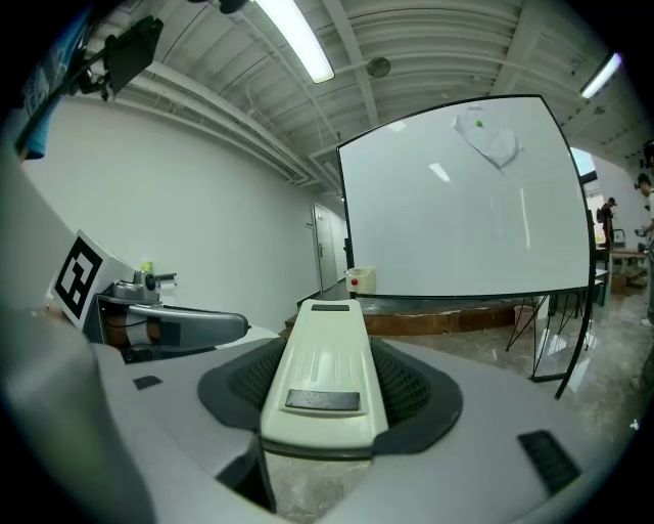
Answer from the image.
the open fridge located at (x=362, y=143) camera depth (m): No open fridge in this image.
